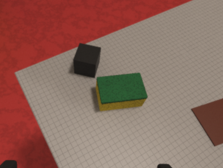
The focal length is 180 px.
> What is the distance between the camera and the sponge at (120,91)?
33.8 cm
> Work out how far the tile at (219,121) is from the camera's viewpoint.
37.2 cm
> Work out how far the cube at (86,60) is from the camera's viewpoint.
35.7 cm
> How far is the surface at (0,100) from where the picture was taken?
111.4 cm
> Can you tell me which is farther away, the surface at (116,8) or the surface at (52,61)?
The surface at (116,8)
